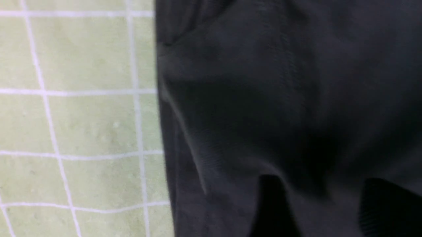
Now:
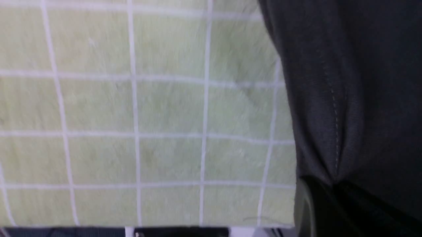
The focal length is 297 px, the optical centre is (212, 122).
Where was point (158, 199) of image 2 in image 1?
out of view
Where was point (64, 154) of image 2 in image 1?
out of view
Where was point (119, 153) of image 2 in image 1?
out of view
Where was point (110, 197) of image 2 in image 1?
out of view
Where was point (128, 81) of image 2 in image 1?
out of view
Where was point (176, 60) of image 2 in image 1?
out of view
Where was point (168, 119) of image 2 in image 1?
out of view
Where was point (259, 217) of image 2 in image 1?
out of view
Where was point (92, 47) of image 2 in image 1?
out of view
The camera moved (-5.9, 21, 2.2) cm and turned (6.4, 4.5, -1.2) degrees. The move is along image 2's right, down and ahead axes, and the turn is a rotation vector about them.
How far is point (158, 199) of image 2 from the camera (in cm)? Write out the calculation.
In image 1: out of view, so can't triangulate
Estimated depth ≈ 24.0 cm
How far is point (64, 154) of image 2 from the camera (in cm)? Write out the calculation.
In image 1: out of view, so can't triangulate
Estimated depth ≈ 22.1 cm
